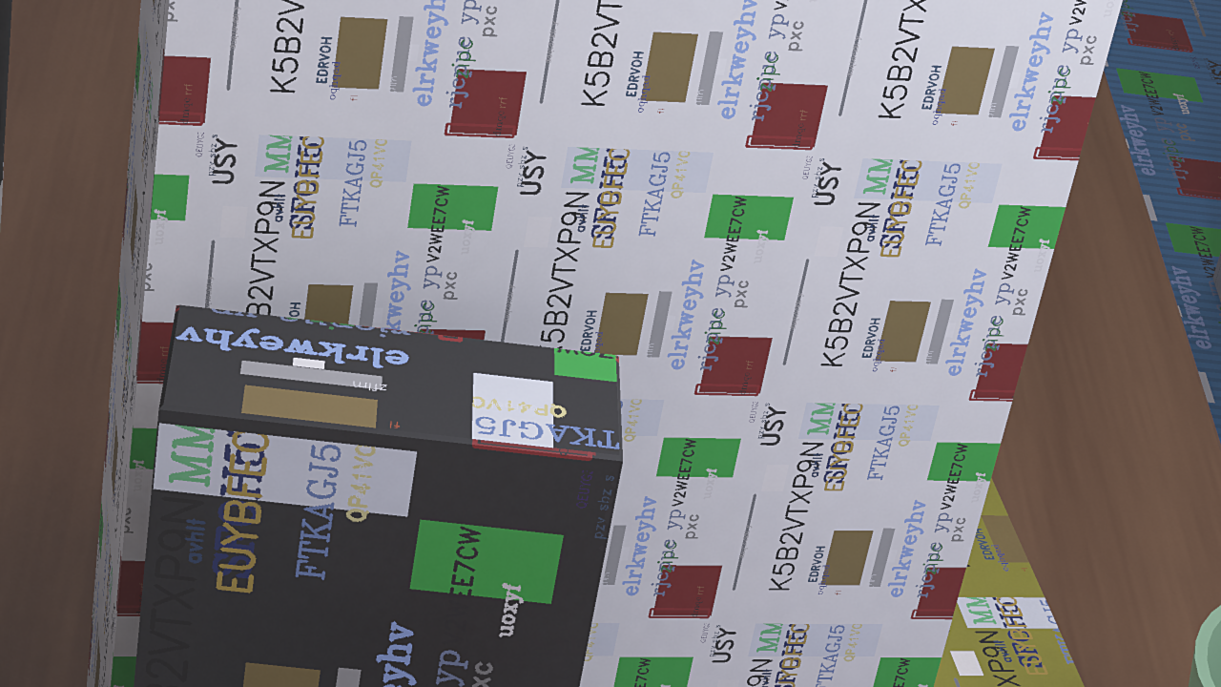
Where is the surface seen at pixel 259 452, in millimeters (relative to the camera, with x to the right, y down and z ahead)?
(-68, 21, 610)

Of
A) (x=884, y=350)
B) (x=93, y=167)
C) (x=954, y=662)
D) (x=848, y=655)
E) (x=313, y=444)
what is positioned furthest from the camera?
(x=93, y=167)

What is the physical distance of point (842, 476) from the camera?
70.4 centimetres

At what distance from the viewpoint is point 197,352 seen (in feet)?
2.033

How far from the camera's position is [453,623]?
2.083 ft

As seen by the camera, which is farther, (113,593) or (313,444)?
(113,593)

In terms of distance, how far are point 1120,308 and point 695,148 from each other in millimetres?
437

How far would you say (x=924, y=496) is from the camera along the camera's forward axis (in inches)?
28.04

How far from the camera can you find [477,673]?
0.642 m

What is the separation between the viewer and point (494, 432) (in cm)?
61.3

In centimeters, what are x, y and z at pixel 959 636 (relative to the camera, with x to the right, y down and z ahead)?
(9.5, 8.0, 85.9)

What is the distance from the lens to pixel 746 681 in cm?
73.5

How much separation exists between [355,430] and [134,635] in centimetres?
11.4

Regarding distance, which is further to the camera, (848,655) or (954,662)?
(954,662)

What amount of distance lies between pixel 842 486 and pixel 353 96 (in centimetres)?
15.3

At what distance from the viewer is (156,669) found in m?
0.640

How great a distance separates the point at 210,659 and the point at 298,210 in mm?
92

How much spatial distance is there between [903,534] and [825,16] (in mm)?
139

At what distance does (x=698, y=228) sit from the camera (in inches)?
25.93

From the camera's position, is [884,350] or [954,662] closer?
[884,350]

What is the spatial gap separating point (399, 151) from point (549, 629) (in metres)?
0.101

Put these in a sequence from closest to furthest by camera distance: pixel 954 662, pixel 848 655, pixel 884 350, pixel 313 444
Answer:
1. pixel 313 444
2. pixel 884 350
3. pixel 848 655
4. pixel 954 662

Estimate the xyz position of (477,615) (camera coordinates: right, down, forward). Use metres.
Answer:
(-0.027, 0.055, 0.634)
